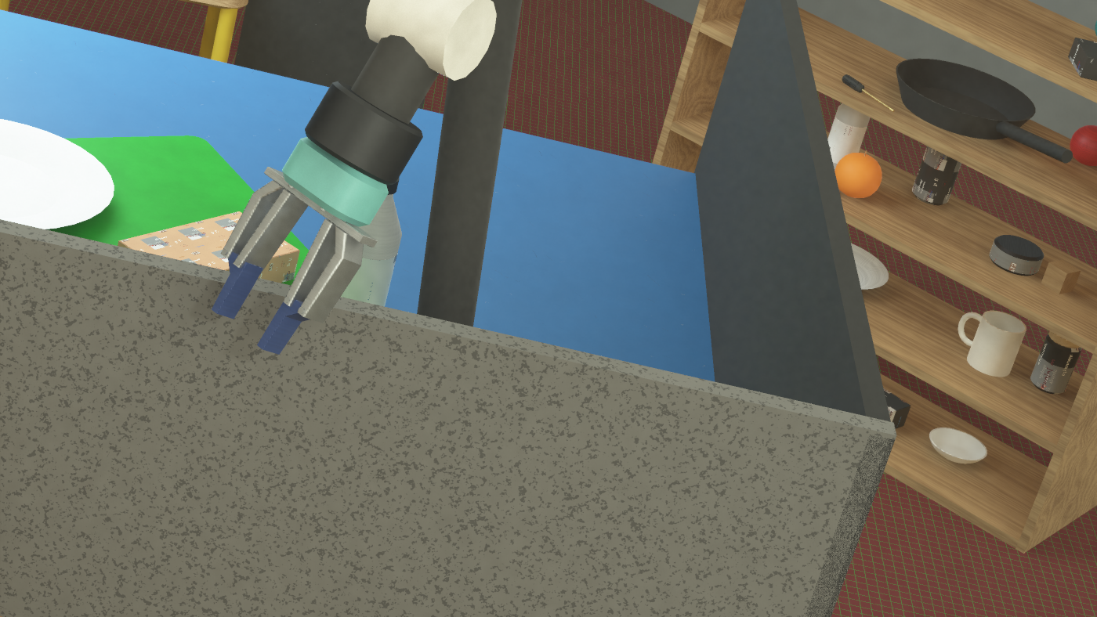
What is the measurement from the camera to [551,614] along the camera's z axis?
6.238 ft

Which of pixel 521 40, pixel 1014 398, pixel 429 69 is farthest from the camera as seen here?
pixel 521 40

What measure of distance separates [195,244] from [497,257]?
383mm

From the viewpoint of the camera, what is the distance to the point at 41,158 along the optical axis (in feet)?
8.567

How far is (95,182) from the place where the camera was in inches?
101.39

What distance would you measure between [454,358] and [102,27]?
10.826ft

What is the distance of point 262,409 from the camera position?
1822mm

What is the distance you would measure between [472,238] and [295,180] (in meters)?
0.250

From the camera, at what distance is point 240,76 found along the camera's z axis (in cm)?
296.7

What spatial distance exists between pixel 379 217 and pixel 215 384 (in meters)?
0.556

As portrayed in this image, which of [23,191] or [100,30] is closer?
[23,191]

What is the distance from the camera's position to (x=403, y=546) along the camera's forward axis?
1.875 meters

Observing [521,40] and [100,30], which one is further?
[521,40]

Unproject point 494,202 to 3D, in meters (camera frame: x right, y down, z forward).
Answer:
(-0.063, -0.125, 2.822)

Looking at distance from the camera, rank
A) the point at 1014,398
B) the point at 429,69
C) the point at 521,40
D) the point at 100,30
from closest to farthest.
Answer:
the point at 429,69, the point at 1014,398, the point at 100,30, the point at 521,40

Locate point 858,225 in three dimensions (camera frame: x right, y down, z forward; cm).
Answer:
(51.3, -13.7, 398.7)

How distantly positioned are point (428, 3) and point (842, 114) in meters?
2.530

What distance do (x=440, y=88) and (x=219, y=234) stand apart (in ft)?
8.596

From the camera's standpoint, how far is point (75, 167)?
2.602 meters

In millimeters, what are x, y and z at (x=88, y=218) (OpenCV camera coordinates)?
(-476, -94, 2490)

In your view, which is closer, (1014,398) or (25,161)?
(25,161)

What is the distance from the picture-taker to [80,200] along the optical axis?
2539mm

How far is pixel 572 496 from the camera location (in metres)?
1.852
